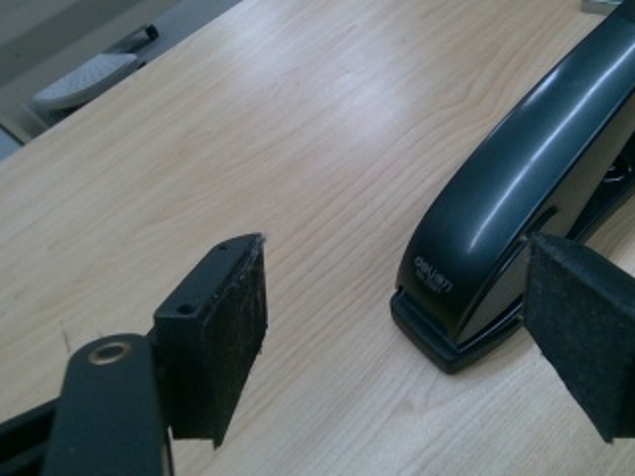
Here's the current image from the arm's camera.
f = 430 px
Depth estimate for the stapler at (546, 169), please.
Answer: 155 millimetres
How far would I have to move to get from the stapler at (546, 169) to the spot at pixel (108, 288) in a straight line?
Answer: 277 millimetres
whats closer to the camera the spot at pixel (108, 288) or the spot at pixel (76, 161)
Answer: The spot at pixel (108, 288)
In this picture, how far from the camera is the spot at pixel (332, 78)?
Answer: 362 millimetres
Verify: the spot at pixel (530, 369) has smaller depth from the camera than the spot at pixel (389, 171).
Answer: Yes
